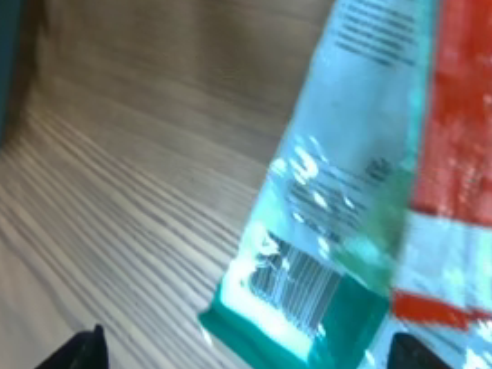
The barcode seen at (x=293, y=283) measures 0.033 meters across.
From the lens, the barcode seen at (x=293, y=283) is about 0.238 meters away.
